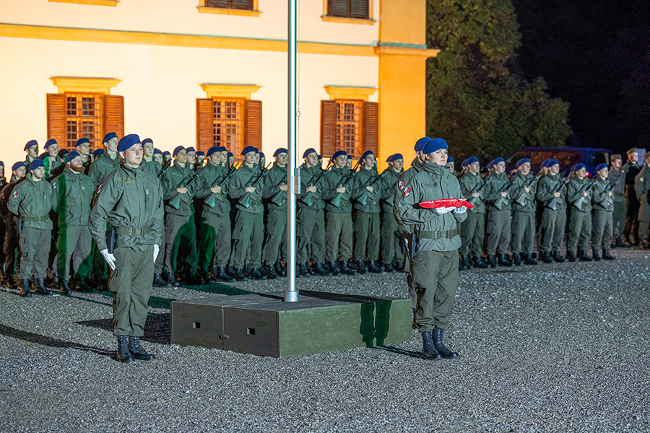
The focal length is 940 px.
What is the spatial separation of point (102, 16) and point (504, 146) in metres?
17.7

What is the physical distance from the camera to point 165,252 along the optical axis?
543 inches

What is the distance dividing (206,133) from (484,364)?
1490 centimetres

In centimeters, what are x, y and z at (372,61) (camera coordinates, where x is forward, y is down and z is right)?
(2364, -389, 119)

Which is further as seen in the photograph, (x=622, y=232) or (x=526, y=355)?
(x=622, y=232)

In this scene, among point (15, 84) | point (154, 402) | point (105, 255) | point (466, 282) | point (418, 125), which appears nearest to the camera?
point (154, 402)

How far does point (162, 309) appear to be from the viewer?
11.3m

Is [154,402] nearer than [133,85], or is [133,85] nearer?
[154,402]

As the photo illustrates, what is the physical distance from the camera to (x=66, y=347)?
894 centimetres

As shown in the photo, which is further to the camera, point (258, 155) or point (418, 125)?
point (418, 125)

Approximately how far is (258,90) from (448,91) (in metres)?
11.9

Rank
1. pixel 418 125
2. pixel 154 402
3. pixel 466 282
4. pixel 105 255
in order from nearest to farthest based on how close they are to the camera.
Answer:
pixel 154 402, pixel 105 255, pixel 466 282, pixel 418 125

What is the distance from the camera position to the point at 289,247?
30.4 ft

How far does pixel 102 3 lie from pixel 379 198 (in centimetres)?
905

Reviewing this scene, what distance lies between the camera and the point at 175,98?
21.9 meters

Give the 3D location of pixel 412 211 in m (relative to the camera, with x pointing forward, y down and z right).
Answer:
(8.44, -0.04, 0.78)

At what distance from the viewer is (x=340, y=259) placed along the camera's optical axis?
15.2 meters

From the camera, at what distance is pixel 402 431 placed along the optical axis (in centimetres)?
615

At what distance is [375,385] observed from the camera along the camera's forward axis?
7434mm

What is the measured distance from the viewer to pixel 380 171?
23.6m

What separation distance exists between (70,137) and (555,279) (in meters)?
11.8

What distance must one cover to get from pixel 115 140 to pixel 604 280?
7.56 meters

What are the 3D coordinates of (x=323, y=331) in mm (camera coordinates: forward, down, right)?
(8570, 1048, -16)
